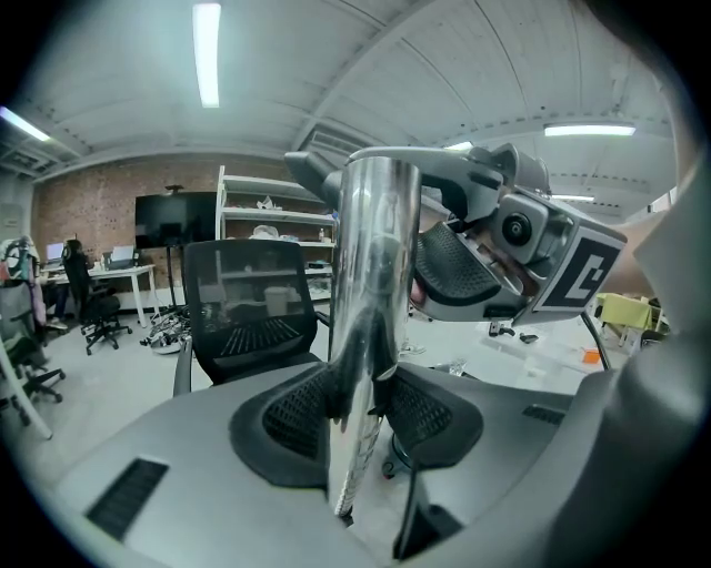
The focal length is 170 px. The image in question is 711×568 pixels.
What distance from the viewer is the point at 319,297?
2.90m

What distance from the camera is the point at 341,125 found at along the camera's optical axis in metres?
2.08

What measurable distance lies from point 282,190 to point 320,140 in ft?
3.38

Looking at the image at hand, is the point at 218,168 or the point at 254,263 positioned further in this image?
the point at 218,168

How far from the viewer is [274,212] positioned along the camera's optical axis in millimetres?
2200

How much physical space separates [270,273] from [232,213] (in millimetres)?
2057

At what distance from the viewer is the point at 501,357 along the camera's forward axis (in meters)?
0.98

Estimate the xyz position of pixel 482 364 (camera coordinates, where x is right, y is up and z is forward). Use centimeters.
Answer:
(104.0, -66.5, 108.6)

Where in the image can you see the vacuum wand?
(372, 288)

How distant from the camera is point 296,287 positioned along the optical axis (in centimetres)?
72.2

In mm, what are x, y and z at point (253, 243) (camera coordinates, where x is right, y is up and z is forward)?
(-422, 164, 649)

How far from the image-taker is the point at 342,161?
111.13 inches

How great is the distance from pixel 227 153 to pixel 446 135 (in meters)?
3.74

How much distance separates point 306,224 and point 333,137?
163.2 cm

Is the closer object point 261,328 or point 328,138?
point 261,328

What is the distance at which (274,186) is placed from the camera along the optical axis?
2229 millimetres

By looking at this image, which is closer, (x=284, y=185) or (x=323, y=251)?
(x=284, y=185)

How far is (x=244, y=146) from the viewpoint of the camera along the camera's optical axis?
213.6cm
